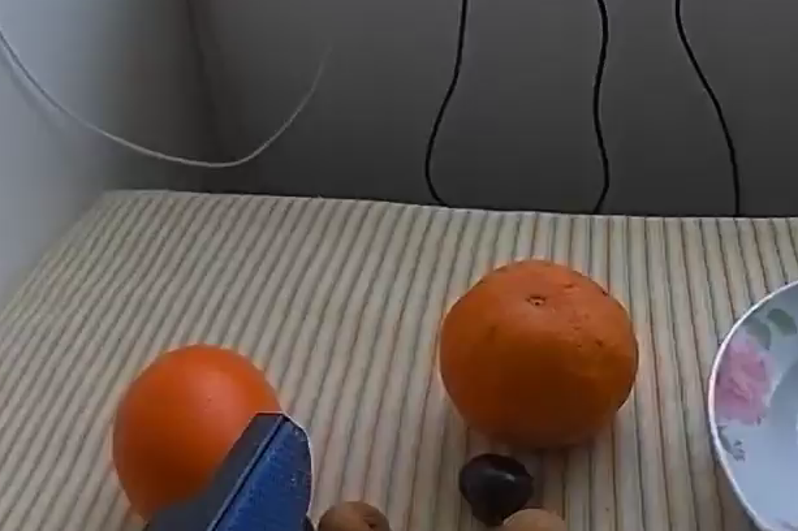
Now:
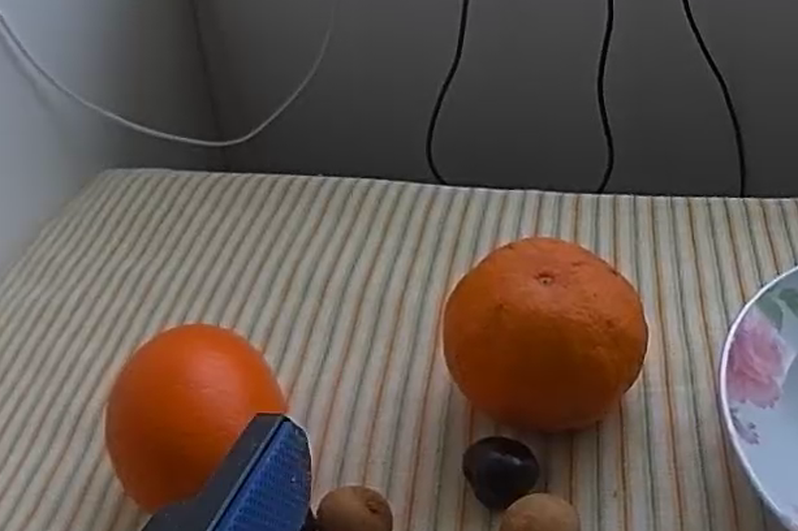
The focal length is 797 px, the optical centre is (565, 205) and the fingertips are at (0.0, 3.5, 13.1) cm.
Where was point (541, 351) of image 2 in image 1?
[534, 370]
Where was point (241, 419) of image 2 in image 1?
[241, 424]
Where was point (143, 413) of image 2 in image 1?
[146, 428]
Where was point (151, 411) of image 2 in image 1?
[154, 426]
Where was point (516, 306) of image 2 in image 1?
[509, 327]
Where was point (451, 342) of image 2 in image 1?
[446, 362]
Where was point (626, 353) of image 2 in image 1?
[617, 372]
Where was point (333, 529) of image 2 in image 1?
out of view
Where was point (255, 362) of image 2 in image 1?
[257, 380]
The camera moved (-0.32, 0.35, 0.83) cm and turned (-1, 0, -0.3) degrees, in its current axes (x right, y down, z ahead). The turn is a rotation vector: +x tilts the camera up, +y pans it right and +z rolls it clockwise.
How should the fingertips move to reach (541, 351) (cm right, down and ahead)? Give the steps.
Match in image 1: (534, 370)
Lens distortion: small
Corrected for the turn = (534, 370) rotated by (1, 0, 0.3) degrees = (533, 355)
Parallax in x = 533 − 541 = -8 px, too small to triangulate
Depth ≈ 26.1 cm
Right of the camera = (x − centre x) × depth ÷ focal length = (541 − 565) × 26.1 ÷ 797 = -0.8 cm
Down from the camera = (y − centre y) × depth ÷ focal length = (351 − 205) × 26.1 ÷ 797 = 4.8 cm
From the fingertips = (right, down, depth) − fingertips = (-0.8, 4.8, 26.1) − (0.0, 3.5, 13.1) = (-0.8, 1.3, 13.0) cm
Would the fingertips close on that exact spot? no
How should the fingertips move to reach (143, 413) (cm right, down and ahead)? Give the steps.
Match in image 1: (146, 428)
Lens distortion: too large to triangulate
Depth ≈ 22.0 cm
Right of the camera ≈ -13.3 cm
Down from the camera ≈ 6.5 cm
From the fingertips = (right, down, depth) − fingertips = (-13.3, 6.5, 22.0) − (0.0, 3.5, 13.1) = (-13.3, 3.0, 8.9) cm
Would the fingertips close on that exact spot? no
